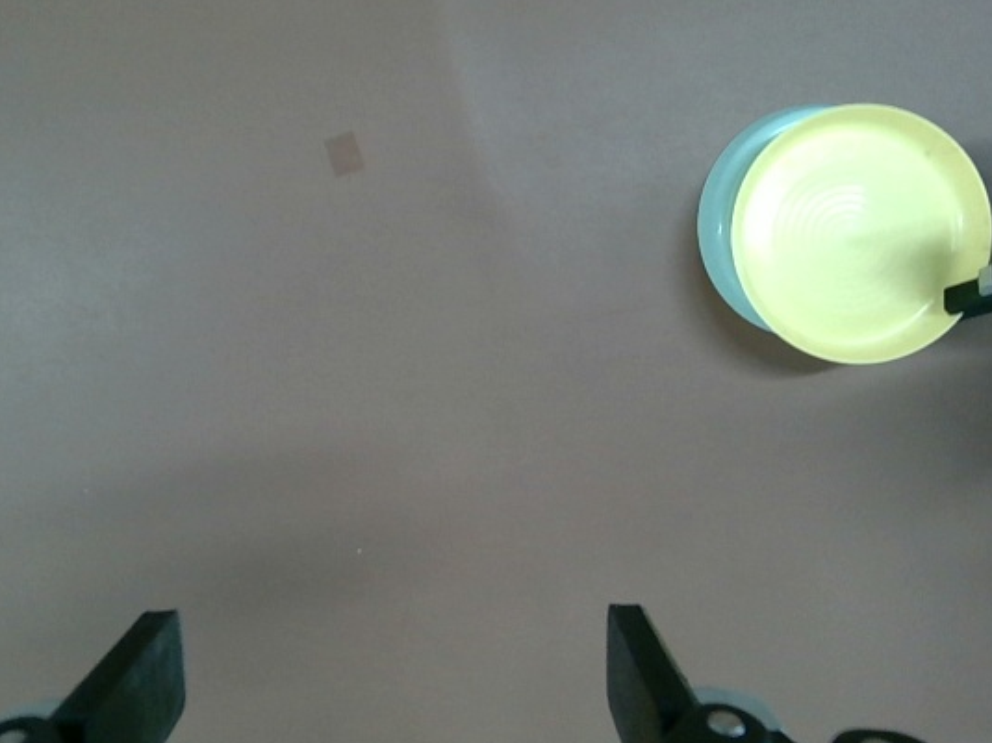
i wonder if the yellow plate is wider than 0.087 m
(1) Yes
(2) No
1

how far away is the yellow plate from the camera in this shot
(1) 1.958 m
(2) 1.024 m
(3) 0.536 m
3

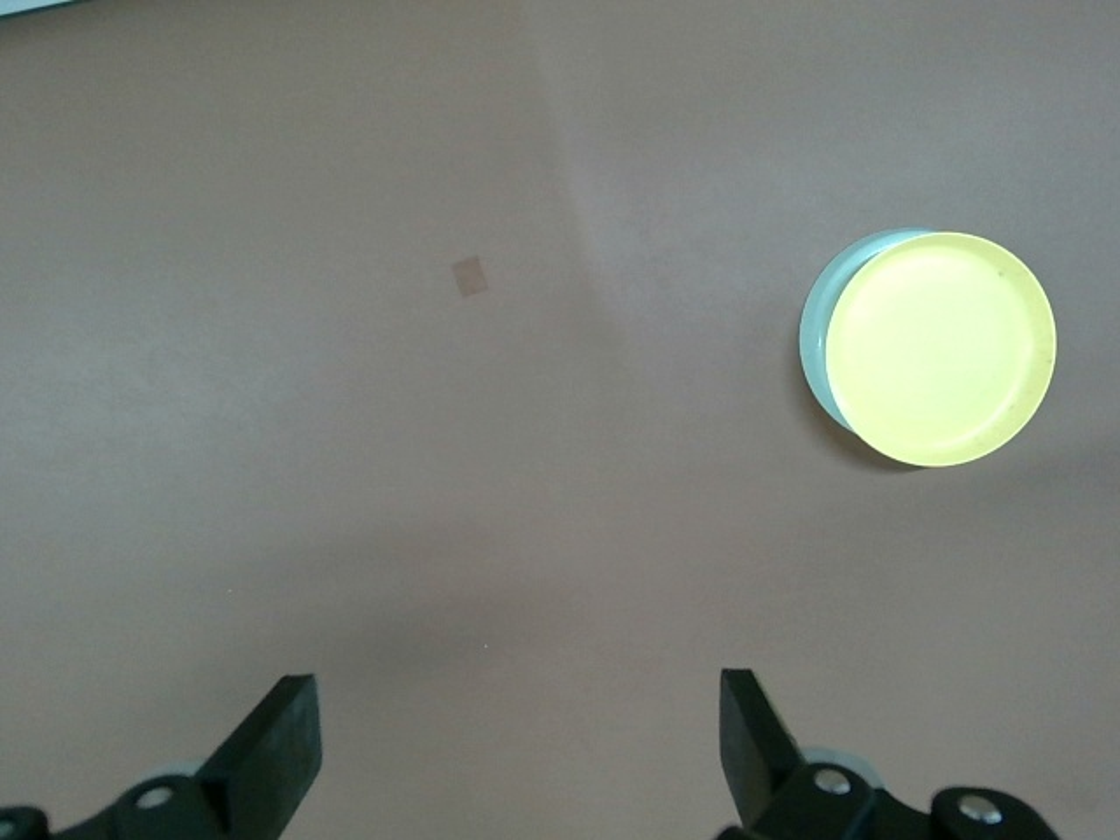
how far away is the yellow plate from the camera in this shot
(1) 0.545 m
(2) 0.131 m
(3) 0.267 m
1

